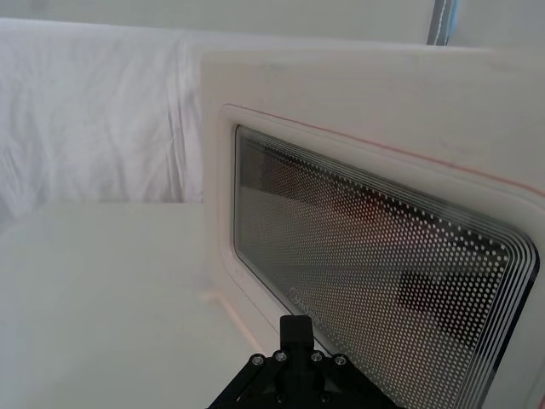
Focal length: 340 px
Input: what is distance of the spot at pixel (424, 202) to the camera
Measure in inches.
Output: about 6.2 inches
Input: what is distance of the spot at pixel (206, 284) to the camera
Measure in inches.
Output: about 15.7 inches
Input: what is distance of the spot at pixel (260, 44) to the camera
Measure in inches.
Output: about 24.1 inches
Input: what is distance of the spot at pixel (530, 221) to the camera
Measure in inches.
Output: about 4.4 inches
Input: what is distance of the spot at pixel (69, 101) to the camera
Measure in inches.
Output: about 23.7 inches
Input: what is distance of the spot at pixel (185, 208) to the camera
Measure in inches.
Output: about 23.3 inches
